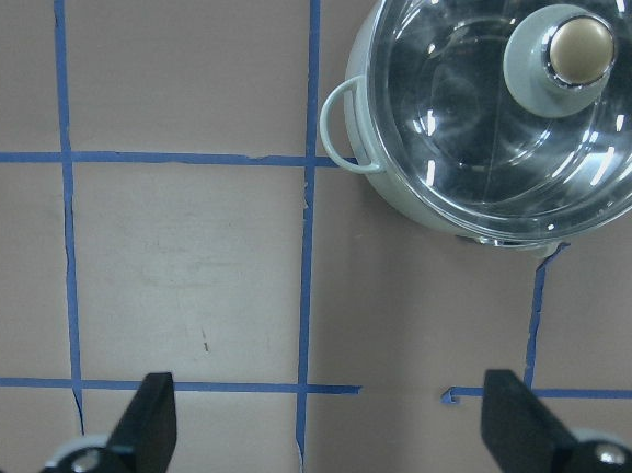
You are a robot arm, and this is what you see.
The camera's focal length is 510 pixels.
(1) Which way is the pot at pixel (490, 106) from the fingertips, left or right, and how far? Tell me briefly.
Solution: It's 15.7 cm to the right.
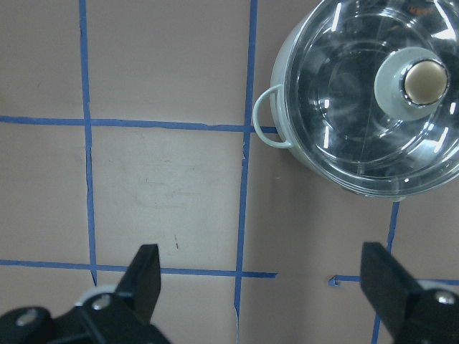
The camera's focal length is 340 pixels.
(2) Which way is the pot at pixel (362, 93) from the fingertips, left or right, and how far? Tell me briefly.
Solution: It's 15.0 cm to the right.
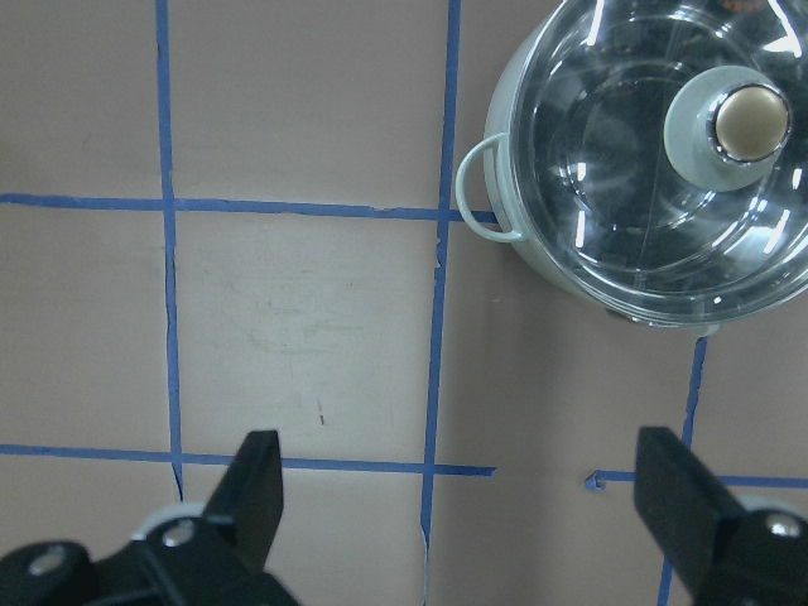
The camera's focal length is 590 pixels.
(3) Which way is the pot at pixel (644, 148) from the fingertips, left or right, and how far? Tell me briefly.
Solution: It's 15.9 cm to the right.
